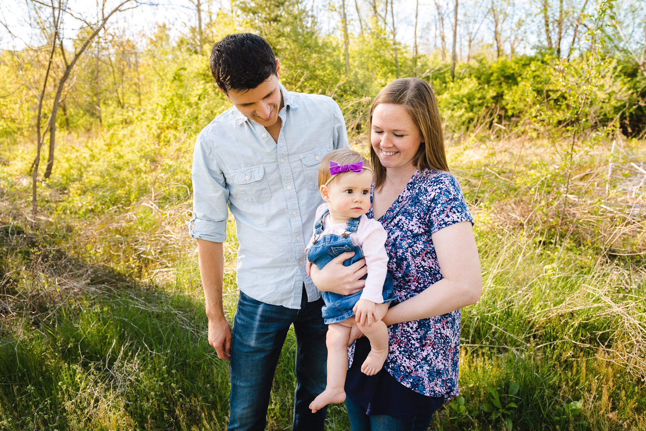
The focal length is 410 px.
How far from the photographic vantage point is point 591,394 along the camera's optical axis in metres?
2.55

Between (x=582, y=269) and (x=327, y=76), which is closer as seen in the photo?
(x=582, y=269)

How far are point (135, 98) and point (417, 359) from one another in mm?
19345

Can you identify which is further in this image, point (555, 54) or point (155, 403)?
point (555, 54)

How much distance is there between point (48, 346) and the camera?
3.07 m

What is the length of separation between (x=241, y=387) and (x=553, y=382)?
80.5 inches

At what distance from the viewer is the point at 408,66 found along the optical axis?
14820 mm

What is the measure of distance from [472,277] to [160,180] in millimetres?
6177

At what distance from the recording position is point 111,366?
2.99 metres

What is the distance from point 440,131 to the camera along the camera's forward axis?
1.55 metres

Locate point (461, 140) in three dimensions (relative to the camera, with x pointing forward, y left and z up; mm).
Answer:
(8281, -2811, 1522)

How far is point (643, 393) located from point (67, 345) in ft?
13.1

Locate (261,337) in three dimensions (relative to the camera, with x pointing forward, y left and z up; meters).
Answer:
(1.88, 0.28, -0.56)

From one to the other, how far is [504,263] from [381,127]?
2.83 meters

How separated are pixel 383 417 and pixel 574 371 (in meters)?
1.91

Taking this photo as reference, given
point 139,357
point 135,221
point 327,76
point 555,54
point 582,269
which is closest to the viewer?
point 139,357

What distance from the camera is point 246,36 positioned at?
1.65 m

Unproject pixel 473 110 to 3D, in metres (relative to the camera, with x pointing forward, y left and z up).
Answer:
(13.23, -4.87, 3.41)

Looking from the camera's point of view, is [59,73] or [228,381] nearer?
[228,381]

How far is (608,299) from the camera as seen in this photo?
300 centimetres

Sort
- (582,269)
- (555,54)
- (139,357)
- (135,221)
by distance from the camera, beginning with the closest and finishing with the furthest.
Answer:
(139,357) < (582,269) < (135,221) < (555,54)

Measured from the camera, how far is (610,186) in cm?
460

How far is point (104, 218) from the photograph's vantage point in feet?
17.5
